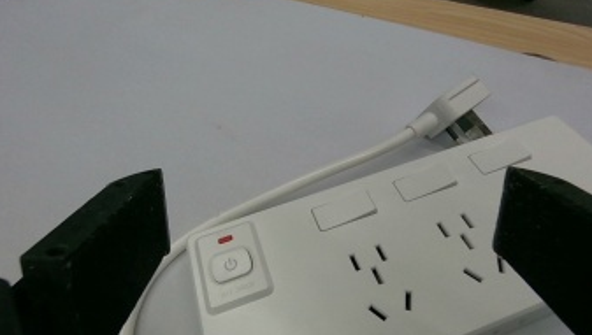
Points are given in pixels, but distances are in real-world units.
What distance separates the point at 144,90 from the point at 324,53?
147 mm

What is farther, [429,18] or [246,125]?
[429,18]

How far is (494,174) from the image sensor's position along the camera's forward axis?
19.1 centimetres

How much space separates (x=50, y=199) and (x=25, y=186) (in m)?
0.025

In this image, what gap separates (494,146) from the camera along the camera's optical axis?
203 mm

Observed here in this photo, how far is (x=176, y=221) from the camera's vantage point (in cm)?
21.9

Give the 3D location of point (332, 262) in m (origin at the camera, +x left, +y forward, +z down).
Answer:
(-0.016, 0.169, 0.042)

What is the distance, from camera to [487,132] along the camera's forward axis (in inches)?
8.98

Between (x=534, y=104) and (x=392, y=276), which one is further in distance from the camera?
(x=534, y=104)

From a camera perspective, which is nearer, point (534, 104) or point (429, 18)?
point (534, 104)

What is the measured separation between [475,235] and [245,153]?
0.470 feet

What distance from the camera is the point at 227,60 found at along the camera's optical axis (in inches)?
12.49

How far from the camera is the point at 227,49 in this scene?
1.074 feet

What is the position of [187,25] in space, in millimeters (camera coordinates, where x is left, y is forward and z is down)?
(104, 361, -136)

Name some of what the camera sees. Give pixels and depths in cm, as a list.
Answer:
- strip (383,256): 16.8 cm

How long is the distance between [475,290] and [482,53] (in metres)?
0.209

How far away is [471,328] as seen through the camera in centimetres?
14.7

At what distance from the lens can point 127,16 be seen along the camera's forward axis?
0.384 metres
